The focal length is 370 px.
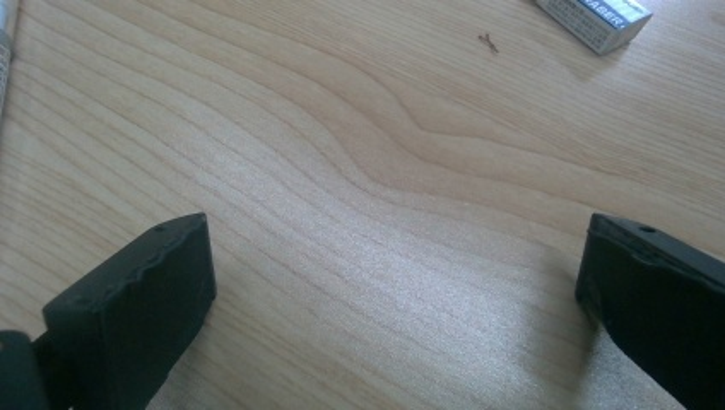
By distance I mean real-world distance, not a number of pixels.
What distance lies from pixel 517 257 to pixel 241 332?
2.97 inches

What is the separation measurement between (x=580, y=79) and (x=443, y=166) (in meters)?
0.063

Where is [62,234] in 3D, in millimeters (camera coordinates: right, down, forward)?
(-85, 9, 105)

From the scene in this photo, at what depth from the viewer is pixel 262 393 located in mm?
87

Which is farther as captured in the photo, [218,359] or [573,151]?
[573,151]

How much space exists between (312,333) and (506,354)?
4.8 centimetres

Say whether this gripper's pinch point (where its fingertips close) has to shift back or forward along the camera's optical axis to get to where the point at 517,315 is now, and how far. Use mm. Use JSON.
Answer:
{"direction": "back", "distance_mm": 17}

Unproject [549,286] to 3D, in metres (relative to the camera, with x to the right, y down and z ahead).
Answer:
(0.050, 0.022, 0.098)

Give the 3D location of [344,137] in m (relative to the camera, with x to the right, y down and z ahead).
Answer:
(-0.006, -0.021, 0.119)

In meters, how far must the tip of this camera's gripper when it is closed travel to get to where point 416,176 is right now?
0.017

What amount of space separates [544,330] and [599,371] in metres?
0.015

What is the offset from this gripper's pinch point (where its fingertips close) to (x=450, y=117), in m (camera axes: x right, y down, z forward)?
(0.021, -0.036, 0.011)

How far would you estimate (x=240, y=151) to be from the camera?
0.117m

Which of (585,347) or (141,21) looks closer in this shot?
(585,347)

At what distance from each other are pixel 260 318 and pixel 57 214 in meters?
0.070

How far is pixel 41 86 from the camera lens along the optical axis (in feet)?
0.424

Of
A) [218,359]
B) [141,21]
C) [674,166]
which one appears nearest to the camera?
[218,359]

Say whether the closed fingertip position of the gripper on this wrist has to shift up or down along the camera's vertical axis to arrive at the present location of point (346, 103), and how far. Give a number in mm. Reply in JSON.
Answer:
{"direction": "up", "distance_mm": 41}

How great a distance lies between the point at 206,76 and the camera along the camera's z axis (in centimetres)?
13.1

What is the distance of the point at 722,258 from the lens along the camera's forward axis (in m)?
0.102

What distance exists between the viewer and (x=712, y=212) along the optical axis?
10.8cm

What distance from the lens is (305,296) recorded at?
0.097 m

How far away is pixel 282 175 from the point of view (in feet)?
0.371

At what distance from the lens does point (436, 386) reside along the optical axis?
0.288 ft

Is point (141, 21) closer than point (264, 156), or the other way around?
point (264, 156)

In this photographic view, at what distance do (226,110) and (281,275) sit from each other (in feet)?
0.201

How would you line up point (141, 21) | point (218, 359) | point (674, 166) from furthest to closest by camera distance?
point (141, 21)
point (674, 166)
point (218, 359)
